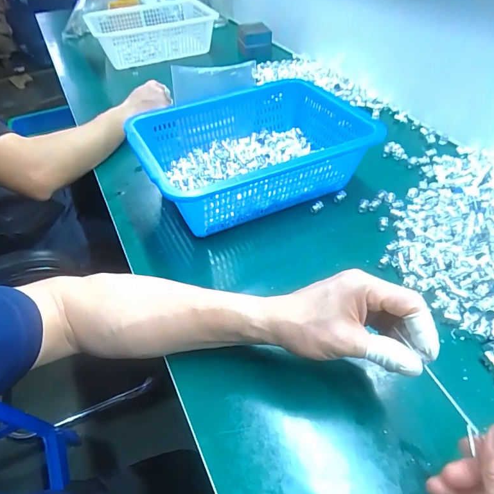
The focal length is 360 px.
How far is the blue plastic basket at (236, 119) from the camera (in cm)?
51.7
